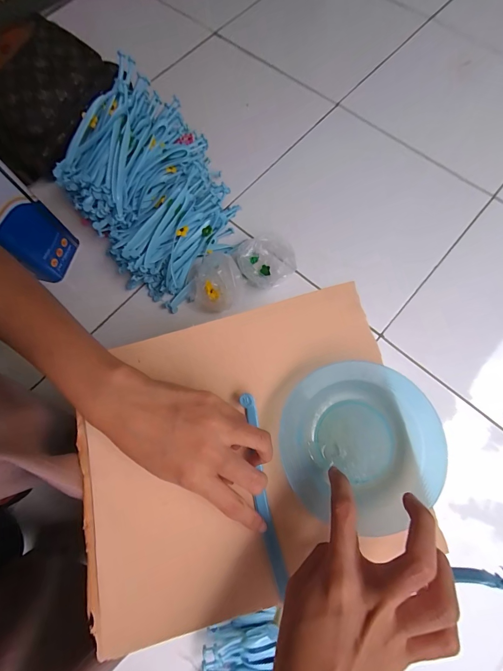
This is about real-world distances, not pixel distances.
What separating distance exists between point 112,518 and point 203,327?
0.594 feet

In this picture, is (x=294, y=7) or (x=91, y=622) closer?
(x=91, y=622)

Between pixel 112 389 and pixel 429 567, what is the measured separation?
0.730 ft

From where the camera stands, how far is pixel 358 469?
0.860ft

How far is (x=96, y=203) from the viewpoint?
0.531 meters

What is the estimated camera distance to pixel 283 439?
0.260 metres

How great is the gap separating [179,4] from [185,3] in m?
0.016

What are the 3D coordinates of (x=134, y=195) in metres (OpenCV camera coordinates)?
(-0.210, -0.250, 0.551)

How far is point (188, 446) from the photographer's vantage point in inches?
8.57

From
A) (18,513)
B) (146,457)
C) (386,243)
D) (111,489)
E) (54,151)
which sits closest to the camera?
(146,457)

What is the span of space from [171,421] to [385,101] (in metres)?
0.960

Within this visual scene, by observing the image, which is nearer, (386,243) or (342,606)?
(342,606)

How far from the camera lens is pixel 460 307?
67.4cm

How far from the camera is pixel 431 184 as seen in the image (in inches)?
25.24

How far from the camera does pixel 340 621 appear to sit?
0.175m

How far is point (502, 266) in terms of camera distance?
62.4 centimetres

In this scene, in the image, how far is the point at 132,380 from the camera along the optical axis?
0.229 metres

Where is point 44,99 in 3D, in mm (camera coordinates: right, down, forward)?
(-371, -422, 551)

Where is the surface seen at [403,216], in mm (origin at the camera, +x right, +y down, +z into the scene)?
(331, -260, 671)

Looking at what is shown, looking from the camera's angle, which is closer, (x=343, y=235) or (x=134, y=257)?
(x=134, y=257)

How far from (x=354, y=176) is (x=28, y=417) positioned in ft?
2.388

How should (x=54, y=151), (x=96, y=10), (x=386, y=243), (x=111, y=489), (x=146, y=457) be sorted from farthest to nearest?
(x=96, y=10)
(x=386, y=243)
(x=54, y=151)
(x=111, y=489)
(x=146, y=457)

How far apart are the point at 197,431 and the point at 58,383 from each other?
0.108 m
